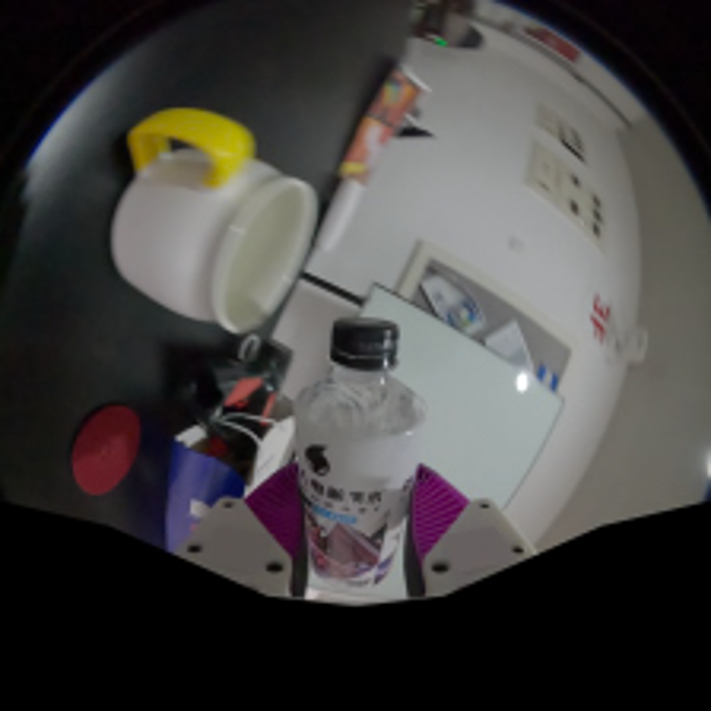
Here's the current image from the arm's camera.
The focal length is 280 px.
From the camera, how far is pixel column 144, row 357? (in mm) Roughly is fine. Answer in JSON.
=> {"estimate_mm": 164}
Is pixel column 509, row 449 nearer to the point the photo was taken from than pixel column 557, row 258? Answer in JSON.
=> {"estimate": true}
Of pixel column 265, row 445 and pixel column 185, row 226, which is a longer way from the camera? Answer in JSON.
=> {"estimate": "pixel column 265, row 445"}
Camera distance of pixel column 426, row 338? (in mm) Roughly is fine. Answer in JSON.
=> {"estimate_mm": 790}
